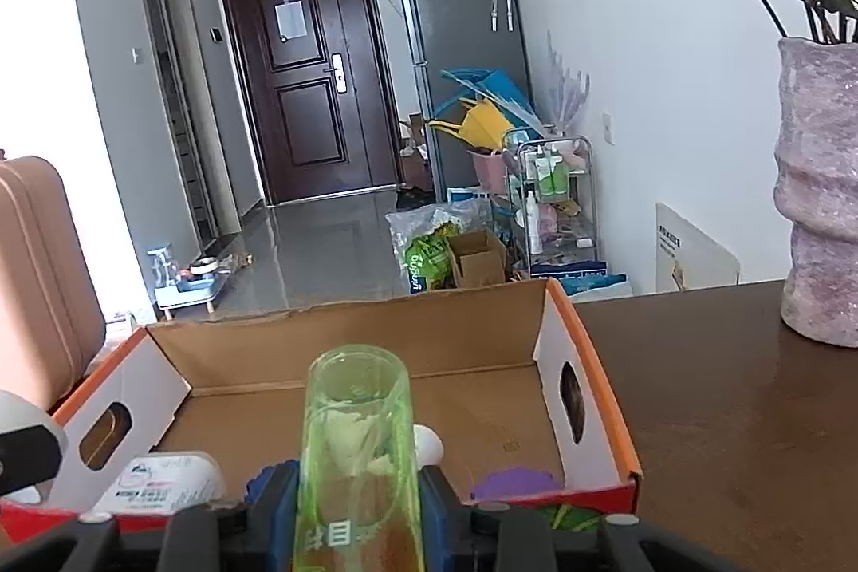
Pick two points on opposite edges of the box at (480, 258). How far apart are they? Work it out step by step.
Physical size ≈ 20.9 cm
Edge pixels: (450, 264), (505, 254)
Size in the image = √((505 − 450)² + (264 − 254)²) = 56 px
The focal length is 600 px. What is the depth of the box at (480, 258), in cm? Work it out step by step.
Distance from the camera = focal length × physical size / size in the image = 600 × 20.9 / 56 = 223.9 cm
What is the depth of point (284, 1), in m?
3.996
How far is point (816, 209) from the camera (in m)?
0.335
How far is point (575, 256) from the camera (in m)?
1.900
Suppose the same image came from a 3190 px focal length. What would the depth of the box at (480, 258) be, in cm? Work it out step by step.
Distance from the camera = focal length × physical size / size in the image = 3190 × 20.9 / 56 = 1190.6 cm
